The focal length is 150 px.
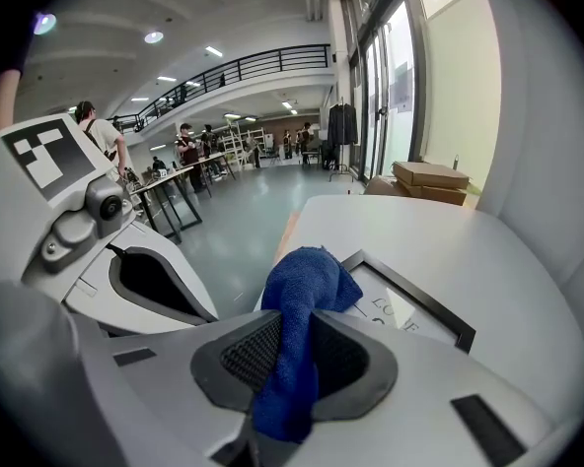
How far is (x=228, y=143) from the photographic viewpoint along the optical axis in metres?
4.029

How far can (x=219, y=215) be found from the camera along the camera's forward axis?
2.062m

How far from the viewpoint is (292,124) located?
4.041 m

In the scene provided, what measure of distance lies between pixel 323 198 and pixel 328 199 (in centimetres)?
1.5

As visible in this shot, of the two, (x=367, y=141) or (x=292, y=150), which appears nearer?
(x=367, y=141)

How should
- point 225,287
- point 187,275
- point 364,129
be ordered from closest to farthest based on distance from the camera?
point 187,275 → point 225,287 → point 364,129

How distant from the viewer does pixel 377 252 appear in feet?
0.618

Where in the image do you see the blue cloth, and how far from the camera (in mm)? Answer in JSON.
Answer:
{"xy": [302, 283], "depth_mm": 108}

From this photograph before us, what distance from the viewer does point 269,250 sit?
4.440ft

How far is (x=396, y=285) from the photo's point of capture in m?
0.135

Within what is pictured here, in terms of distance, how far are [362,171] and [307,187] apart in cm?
113.1

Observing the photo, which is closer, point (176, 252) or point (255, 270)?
point (176, 252)

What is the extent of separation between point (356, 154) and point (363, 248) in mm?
3529

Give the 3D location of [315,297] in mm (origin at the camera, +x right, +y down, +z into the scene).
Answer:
(17, 48, 105)

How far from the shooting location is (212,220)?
1967 millimetres

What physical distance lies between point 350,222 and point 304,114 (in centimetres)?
515.1

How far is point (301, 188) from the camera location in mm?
2564

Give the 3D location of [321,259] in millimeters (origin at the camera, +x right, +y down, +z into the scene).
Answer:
(25, 22, 123)
